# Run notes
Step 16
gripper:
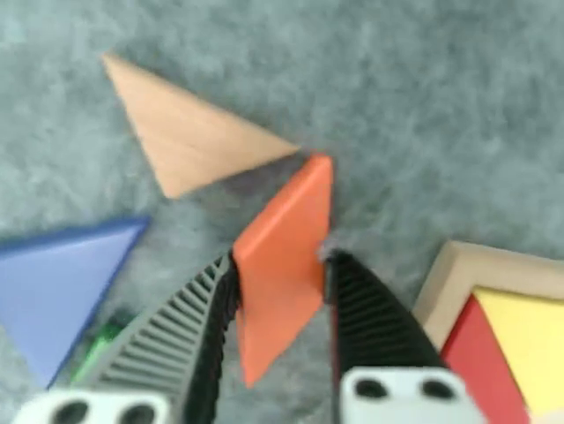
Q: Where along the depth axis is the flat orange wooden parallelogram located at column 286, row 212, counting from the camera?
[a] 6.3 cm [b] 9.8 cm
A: [b] 9.8 cm
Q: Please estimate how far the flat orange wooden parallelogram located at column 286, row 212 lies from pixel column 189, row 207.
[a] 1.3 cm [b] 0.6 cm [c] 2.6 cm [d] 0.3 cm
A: [c] 2.6 cm
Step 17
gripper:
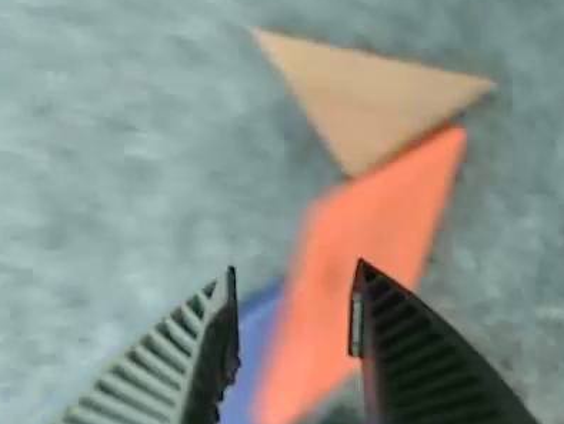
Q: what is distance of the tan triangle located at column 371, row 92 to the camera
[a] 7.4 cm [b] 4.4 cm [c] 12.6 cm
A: [c] 12.6 cm
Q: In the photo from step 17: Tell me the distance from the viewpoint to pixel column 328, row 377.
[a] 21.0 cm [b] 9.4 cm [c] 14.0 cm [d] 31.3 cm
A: [c] 14.0 cm
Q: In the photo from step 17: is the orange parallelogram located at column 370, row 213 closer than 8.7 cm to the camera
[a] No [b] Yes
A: [a] No
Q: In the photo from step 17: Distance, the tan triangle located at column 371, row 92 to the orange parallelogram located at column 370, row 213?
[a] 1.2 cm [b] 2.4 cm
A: [b] 2.4 cm
